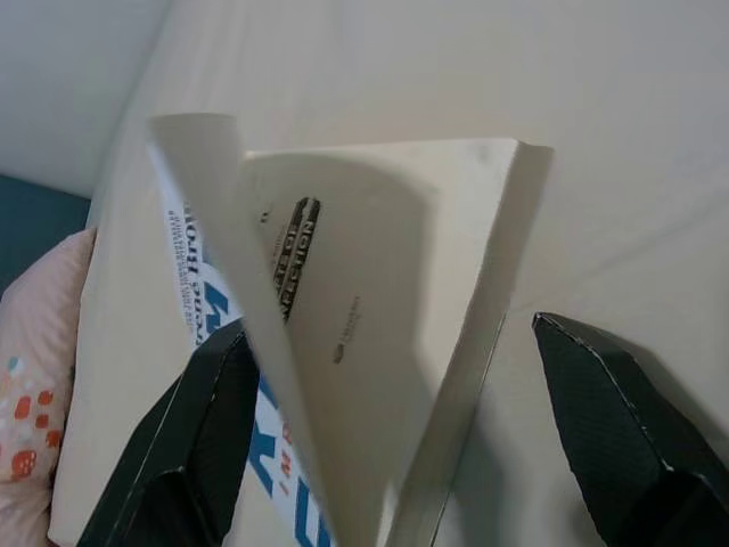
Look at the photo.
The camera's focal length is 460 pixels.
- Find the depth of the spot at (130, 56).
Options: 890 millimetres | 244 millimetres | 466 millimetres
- 890 millimetres
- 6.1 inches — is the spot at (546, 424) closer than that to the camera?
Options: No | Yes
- Yes
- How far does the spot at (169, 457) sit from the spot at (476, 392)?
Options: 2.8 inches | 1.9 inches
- 2.8 inches
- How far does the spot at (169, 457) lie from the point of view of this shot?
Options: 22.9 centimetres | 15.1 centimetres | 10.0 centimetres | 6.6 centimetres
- 6.6 centimetres
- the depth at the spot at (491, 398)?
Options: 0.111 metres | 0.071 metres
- 0.111 metres
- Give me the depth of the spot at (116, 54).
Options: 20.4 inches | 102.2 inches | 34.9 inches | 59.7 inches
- 34.9 inches
